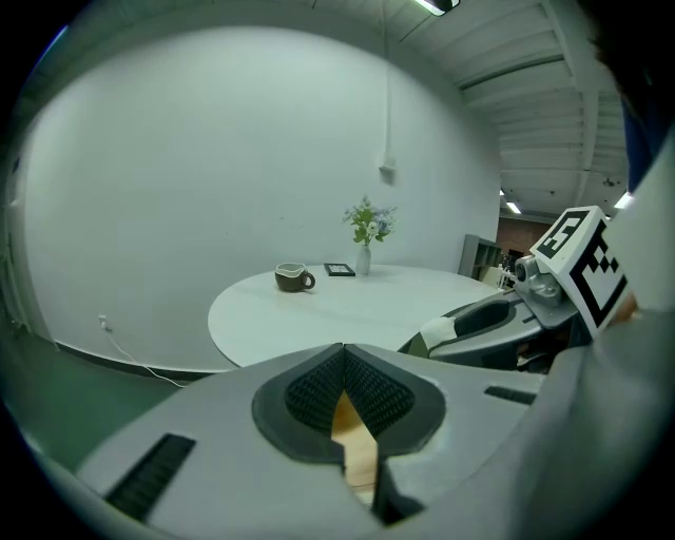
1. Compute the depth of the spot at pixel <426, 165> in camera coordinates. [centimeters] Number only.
87.5
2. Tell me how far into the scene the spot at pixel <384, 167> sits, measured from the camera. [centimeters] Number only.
74.6
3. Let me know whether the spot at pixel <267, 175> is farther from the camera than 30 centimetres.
Yes.
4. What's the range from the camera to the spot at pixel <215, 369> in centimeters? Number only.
70.7
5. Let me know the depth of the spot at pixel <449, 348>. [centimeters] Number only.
10.9
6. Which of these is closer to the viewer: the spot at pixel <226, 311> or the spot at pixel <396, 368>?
spot at pixel <396, 368>
